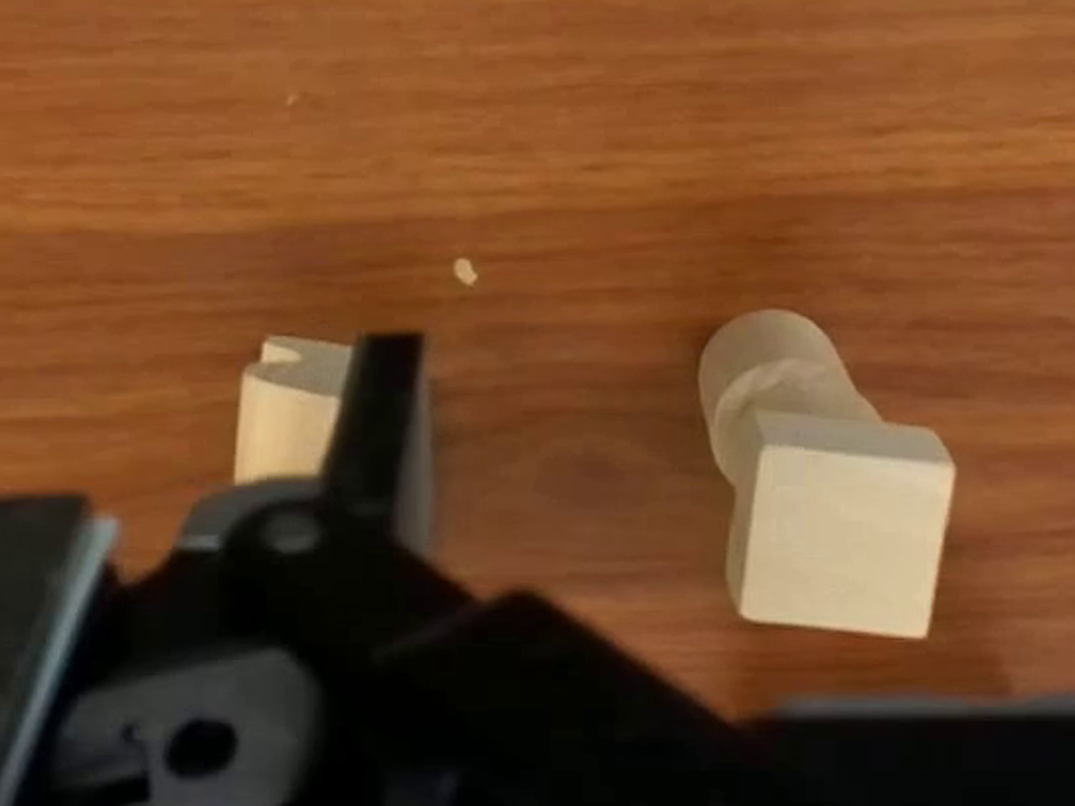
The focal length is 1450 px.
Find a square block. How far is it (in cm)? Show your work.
Pixel: (840, 522)
Edges: (736, 513), (942, 536)
Size in pixels = √((942 - 736)² + (536 - 513)²) = 207 px
True size ≈ 3.3 cm
Distance from the camera = focal length × true size / size in pixels = 1450 × 3.3 / 207 = 23.1 cm
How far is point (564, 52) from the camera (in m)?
0.284
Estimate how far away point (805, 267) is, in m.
0.293
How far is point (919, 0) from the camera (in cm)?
28.1
